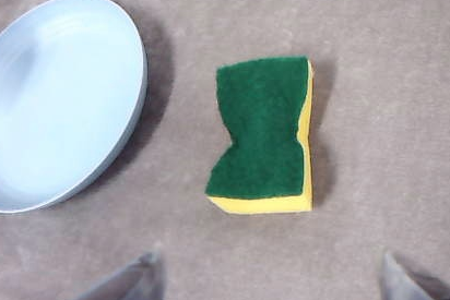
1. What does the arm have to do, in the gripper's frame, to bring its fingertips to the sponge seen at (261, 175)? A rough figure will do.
left 1 cm, down 4 cm and forward 17 cm
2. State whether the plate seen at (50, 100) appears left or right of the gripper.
left
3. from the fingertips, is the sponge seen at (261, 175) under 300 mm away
yes
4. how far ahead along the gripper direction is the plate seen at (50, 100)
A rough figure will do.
about 31 cm
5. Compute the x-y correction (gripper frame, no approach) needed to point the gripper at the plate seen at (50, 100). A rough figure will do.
left 19 cm and down 3 cm
